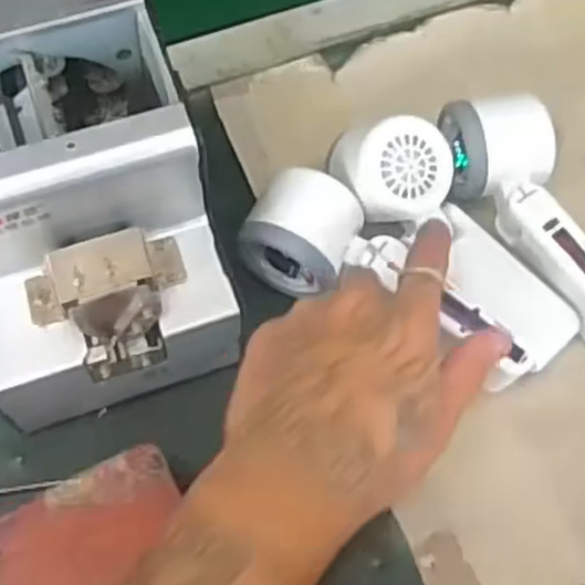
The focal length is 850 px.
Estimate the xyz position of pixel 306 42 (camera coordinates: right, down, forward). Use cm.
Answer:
(1.0, -16.9, 56.6)

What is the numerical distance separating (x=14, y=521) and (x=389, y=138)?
0.269 meters

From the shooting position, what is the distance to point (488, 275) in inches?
19.00

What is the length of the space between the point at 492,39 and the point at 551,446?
27.0 centimetres

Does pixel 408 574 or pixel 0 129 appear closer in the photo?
pixel 0 129

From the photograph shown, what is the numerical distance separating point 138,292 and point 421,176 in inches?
6.78

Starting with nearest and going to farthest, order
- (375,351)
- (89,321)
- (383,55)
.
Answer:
(375,351)
(89,321)
(383,55)

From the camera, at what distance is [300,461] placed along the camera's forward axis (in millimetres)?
327

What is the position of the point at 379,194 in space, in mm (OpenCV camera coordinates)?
(47, -53, 459)

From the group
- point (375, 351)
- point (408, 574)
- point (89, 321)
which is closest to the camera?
point (375, 351)

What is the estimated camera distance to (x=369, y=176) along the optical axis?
45.7cm

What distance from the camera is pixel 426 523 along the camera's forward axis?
1.460ft

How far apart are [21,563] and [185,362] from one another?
0.401 ft

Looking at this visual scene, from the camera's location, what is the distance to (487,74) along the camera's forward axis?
0.554 m

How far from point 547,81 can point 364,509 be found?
1.116ft

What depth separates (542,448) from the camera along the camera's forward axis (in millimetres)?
463

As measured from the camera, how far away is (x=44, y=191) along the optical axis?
0.360 meters

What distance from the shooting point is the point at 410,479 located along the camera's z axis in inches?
13.95

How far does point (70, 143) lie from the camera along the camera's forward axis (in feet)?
1.173

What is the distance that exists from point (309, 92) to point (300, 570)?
0.326 meters

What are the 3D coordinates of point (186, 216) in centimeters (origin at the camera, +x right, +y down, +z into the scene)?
(-5.3, -3.8, 42.4)

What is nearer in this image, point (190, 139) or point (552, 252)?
point (190, 139)

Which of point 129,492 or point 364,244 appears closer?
point 129,492
